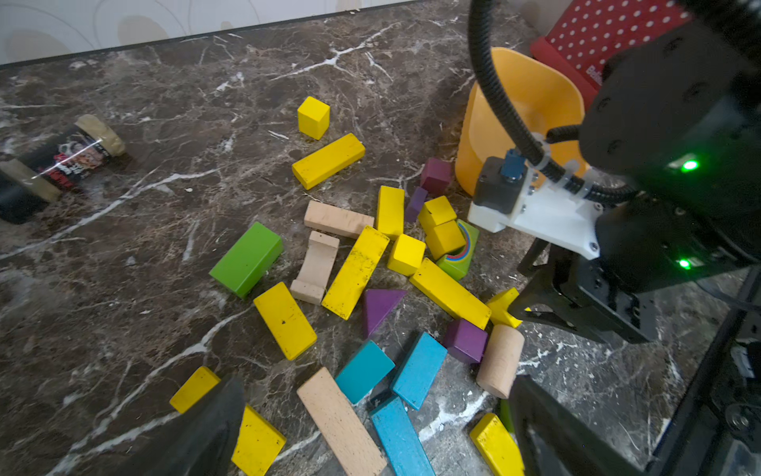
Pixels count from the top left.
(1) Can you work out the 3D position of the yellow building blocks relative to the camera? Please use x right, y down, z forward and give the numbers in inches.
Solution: (-0.9, 1.3, 10.6)
